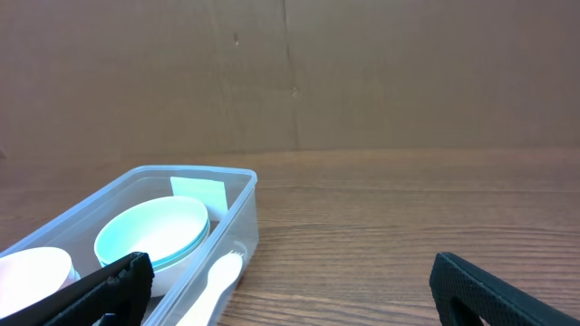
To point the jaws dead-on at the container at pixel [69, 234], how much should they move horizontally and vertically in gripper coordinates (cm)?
Left: 23.1 centimetres / down: 12.5 centimetres
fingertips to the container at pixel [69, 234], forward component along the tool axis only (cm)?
Approximately 17.4 centimetres
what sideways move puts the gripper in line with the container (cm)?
Left: 23.1 centimetres
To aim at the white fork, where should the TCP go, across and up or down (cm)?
Left: 7.1 centimetres / down: 17.5 centimetres
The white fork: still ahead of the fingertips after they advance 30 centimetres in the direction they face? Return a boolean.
False
